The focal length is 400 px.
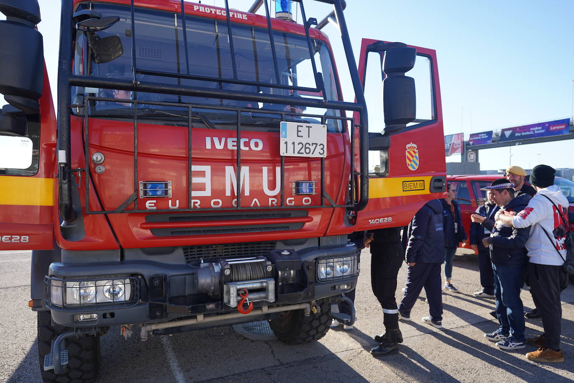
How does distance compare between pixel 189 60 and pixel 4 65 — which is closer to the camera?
pixel 4 65

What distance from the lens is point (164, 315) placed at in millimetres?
2549

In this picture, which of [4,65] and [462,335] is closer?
[4,65]

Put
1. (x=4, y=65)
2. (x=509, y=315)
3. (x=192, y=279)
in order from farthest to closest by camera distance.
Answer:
1. (x=509, y=315)
2. (x=192, y=279)
3. (x=4, y=65)

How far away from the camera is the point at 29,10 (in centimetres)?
219

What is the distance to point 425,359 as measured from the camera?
366cm

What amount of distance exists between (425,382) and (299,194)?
1838mm

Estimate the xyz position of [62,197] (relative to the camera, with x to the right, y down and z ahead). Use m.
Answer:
(-1.28, 0.04, 2.28)

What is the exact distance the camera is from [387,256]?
3793 millimetres

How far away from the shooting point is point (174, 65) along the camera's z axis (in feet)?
10.4

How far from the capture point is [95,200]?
2.43 meters

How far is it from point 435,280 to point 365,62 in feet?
8.45

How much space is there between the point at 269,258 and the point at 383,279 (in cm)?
144

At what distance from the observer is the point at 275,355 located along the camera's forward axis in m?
3.75

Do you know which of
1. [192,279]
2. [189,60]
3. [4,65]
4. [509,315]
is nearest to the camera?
[4,65]

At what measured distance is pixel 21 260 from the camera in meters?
8.49

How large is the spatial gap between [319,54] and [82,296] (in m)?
2.76

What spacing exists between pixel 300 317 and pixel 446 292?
10.4ft

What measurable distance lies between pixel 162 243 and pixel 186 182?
426 mm

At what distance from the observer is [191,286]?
2.64 metres

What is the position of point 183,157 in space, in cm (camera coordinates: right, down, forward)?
(-68, -22, 262)

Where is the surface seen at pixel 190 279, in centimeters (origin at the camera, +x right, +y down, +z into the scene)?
(-64, 58, 264)
